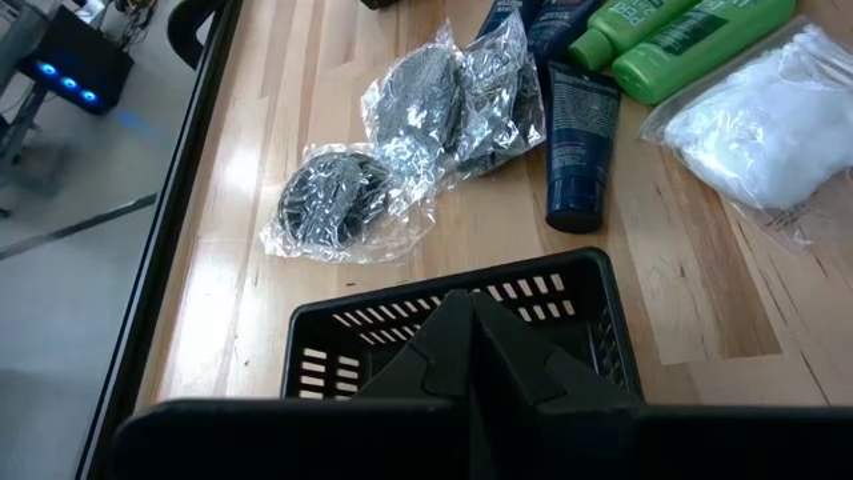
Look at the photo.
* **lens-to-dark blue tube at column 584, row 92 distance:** 23.8 centimetres
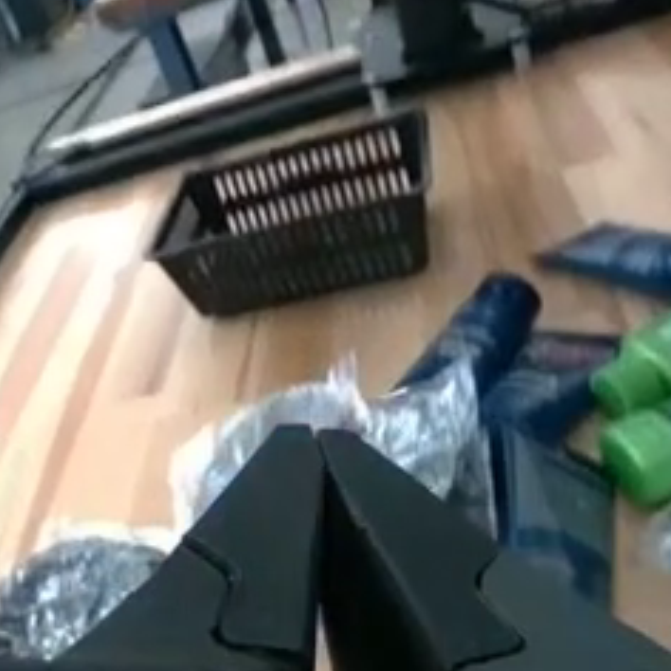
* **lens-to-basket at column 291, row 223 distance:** 46.5 centimetres
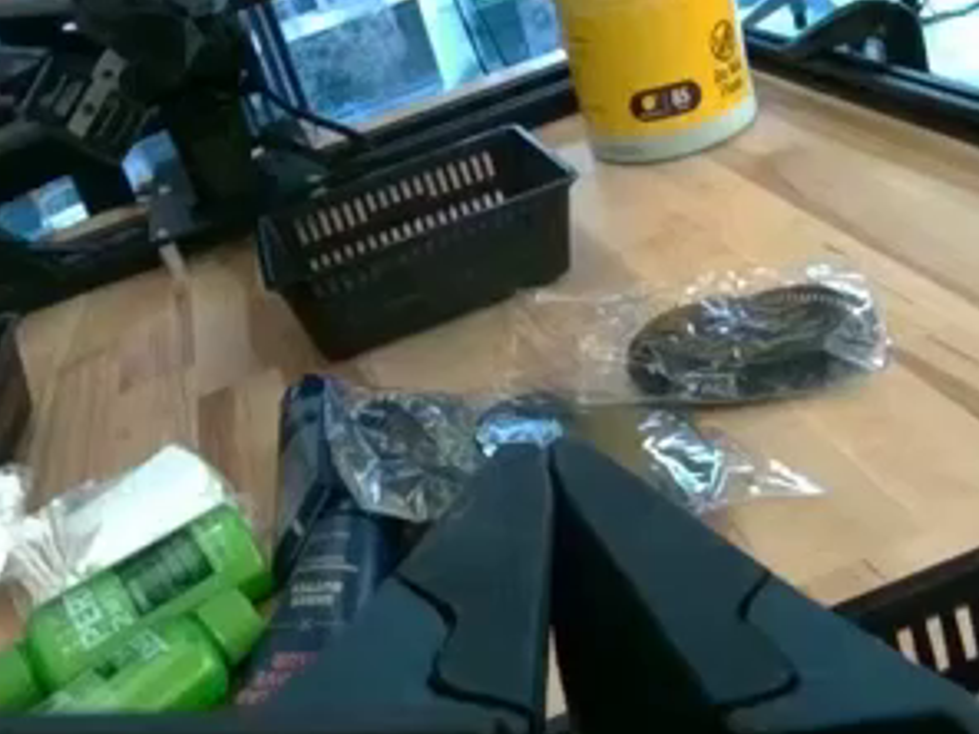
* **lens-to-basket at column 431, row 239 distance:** 50.7 centimetres
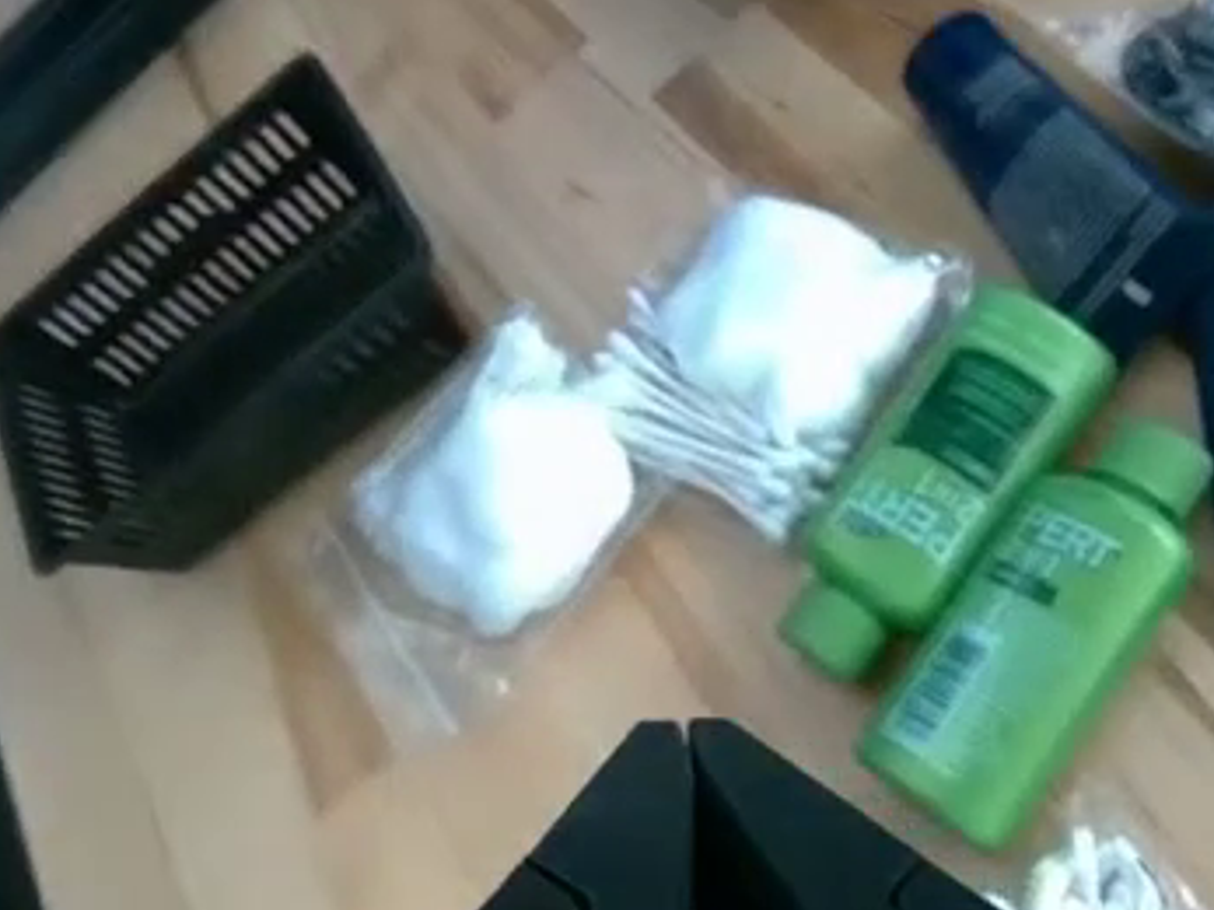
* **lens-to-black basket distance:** 41.4 centimetres
